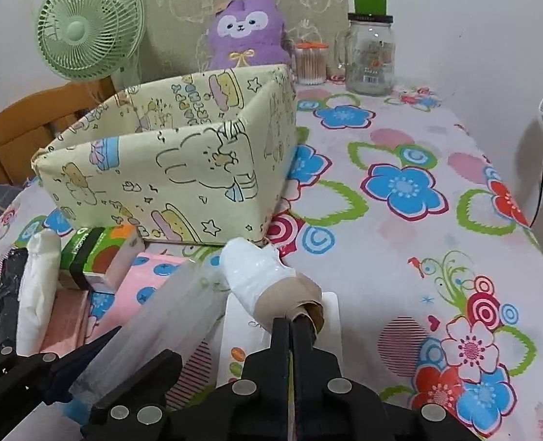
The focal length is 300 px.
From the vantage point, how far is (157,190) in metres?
0.191

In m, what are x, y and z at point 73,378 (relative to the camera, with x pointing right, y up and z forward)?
(-0.086, -0.063, 0.093)

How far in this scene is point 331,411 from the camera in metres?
0.067

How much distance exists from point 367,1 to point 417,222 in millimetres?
363

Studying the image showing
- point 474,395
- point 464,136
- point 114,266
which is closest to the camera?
point 474,395

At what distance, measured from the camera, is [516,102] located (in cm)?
47.3

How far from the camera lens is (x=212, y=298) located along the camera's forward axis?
0.581 ft

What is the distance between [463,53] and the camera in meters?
0.451

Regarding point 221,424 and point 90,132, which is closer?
point 221,424

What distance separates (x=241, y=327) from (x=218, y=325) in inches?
0.60

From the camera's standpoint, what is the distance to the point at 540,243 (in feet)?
2.359

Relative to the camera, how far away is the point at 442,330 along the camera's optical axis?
0.489 ft

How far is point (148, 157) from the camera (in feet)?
0.557

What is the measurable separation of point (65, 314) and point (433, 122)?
1.538 ft

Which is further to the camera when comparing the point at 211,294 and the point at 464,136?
the point at 464,136

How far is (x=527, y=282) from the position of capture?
15.9cm

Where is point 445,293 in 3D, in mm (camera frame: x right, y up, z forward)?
(113, -46, 168)

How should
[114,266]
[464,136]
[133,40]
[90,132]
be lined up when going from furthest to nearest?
[133,40], [464,136], [90,132], [114,266]

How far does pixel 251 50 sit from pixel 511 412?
544mm

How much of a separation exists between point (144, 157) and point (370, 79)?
1.275 feet

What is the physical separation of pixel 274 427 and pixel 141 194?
0.579 ft

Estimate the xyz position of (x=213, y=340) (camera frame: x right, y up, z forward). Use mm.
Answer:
(-35, -71, 167)

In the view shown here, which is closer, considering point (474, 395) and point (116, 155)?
point (474, 395)
